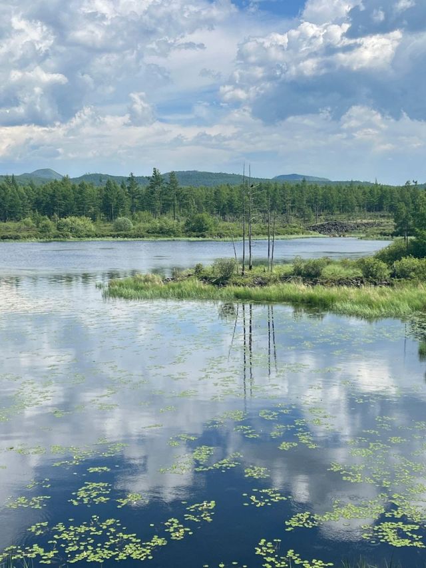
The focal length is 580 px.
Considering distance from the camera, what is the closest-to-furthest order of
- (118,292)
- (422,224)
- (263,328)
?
(263,328) < (118,292) < (422,224)

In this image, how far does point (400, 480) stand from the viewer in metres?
12.9

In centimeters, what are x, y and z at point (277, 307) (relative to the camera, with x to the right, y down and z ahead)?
(434, 160, 3881)

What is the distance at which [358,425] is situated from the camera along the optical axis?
1634 centimetres

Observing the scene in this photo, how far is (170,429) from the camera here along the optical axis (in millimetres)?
16156

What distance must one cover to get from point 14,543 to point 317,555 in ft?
17.8

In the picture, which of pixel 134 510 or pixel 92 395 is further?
pixel 92 395

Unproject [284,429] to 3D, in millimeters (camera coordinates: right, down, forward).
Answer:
(1982, 4037, 16062)

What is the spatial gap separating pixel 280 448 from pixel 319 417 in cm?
277

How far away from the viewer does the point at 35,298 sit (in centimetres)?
4309

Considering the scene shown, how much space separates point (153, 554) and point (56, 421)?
769 cm

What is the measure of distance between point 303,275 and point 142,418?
3381cm

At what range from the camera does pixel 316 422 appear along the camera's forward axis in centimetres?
1664

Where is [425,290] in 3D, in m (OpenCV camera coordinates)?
(13.90, 0.44, 38.03)

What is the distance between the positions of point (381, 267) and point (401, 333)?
17.6 meters

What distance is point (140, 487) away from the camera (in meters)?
12.6

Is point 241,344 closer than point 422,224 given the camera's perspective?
Yes

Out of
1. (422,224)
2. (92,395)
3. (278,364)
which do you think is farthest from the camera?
(422,224)

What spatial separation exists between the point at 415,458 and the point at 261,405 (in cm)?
543

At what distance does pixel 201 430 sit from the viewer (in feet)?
52.9

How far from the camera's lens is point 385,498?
476 inches

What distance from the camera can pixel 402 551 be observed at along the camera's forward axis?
10211mm

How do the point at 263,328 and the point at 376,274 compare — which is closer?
the point at 263,328
